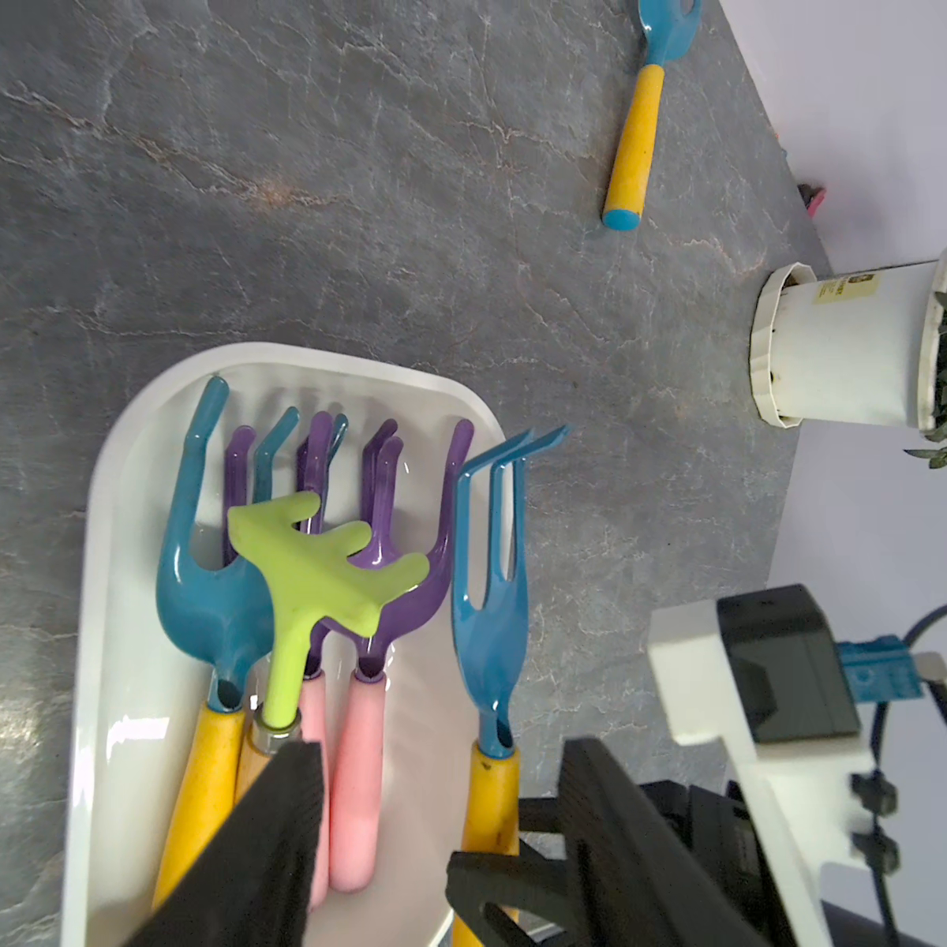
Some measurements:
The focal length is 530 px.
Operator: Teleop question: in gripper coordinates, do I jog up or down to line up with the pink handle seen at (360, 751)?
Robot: down
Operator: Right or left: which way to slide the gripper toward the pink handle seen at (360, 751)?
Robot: left
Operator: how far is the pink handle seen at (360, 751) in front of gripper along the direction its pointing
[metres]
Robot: 0.102
